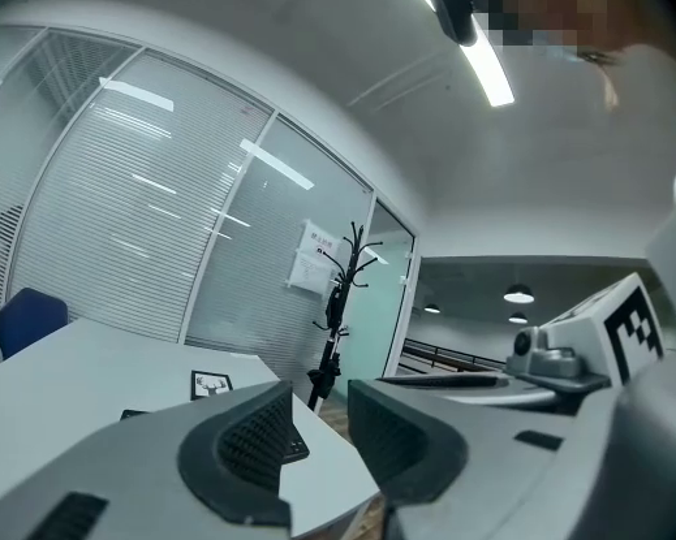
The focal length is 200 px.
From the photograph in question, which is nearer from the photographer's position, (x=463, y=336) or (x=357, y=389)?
(x=357, y=389)

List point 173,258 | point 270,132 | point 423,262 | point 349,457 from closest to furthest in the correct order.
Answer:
point 349,457
point 173,258
point 270,132
point 423,262

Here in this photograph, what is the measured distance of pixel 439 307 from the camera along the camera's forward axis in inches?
229.81

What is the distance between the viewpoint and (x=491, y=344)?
452.6 centimetres

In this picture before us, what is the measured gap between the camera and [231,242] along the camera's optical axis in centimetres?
101.2

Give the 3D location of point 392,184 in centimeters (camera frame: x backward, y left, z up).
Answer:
(-201.8, -59.6, 92.5)

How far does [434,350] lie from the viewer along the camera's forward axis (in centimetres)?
551.6

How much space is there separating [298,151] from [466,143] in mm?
2378

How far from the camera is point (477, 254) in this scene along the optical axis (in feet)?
6.199

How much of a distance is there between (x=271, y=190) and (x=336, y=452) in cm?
133.7

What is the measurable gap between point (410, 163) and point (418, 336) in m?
5.390

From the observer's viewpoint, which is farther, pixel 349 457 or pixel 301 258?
pixel 301 258

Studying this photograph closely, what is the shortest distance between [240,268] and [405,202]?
1.915 metres

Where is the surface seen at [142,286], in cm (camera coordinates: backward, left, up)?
(-69.2, 95.1, -7.1)

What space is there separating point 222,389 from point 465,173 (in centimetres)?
334.5

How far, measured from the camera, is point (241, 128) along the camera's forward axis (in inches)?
40.14

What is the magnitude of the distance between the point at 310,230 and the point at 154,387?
3.953 feet

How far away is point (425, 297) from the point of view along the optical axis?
6.168 meters

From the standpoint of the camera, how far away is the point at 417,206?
2.354m

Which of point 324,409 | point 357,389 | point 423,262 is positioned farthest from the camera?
point 423,262

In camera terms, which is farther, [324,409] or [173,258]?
[324,409]

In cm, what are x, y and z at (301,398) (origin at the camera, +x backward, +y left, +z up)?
(-128.8, 26.0, -97.5)

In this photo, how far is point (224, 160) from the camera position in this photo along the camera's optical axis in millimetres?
967
